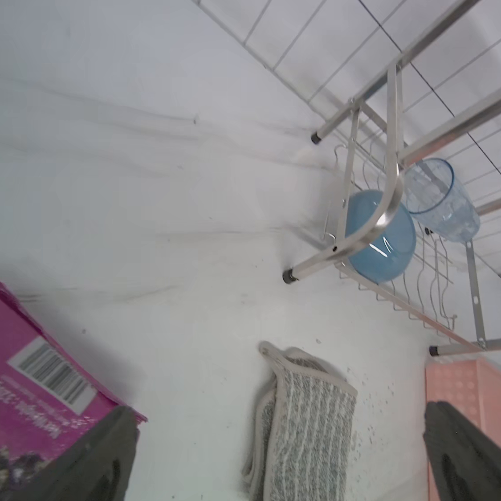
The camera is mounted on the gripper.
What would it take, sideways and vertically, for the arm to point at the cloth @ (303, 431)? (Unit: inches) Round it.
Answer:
2 inches to the right, then 9 inches down
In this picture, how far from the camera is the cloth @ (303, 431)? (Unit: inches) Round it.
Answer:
about 12 inches
